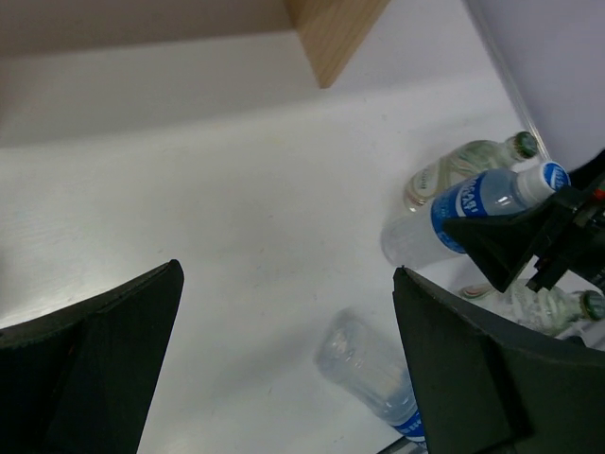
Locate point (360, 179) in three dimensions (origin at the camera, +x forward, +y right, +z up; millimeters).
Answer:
(476, 76, 64)

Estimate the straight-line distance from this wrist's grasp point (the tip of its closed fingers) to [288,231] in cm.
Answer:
27.6

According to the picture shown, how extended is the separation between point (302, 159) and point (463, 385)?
39.0 cm

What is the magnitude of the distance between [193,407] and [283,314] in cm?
12.4

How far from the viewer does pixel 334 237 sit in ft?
1.45

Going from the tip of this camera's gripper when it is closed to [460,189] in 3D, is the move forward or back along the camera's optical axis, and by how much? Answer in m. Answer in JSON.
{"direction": "forward", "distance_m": 0.188}

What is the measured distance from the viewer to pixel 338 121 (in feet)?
1.60

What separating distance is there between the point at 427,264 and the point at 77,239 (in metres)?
0.38

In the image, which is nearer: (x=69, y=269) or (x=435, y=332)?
(x=435, y=332)

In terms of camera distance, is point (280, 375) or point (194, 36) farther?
point (194, 36)

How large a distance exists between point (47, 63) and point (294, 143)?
0.27 m

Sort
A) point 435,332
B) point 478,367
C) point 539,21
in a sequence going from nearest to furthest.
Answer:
1. point 478,367
2. point 435,332
3. point 539,21

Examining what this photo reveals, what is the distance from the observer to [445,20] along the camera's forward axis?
0.61m

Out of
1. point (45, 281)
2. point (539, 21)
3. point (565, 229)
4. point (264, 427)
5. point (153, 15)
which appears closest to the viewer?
point (565, 229)

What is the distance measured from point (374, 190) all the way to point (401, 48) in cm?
24.6

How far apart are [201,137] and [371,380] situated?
12.37 inches

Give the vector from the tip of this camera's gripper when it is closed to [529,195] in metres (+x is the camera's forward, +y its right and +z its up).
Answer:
(0.143, 0.188, 0.045)

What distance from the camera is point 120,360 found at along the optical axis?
0.10 m

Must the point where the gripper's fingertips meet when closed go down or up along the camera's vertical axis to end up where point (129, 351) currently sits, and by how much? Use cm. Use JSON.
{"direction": "down", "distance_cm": 1.7}

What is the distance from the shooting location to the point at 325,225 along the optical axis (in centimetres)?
44.3

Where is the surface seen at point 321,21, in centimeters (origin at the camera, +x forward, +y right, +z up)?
(44.6, 2.5, 25.2)

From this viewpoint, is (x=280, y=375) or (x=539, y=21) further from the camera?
(x=539, y=21)

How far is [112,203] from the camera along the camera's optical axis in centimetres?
36.7

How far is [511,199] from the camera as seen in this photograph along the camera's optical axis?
1.002 feet

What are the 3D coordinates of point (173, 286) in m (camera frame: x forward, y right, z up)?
(0.141, -0.049, -0.022)

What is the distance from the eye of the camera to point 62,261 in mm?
340

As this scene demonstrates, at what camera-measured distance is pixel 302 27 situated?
487mm
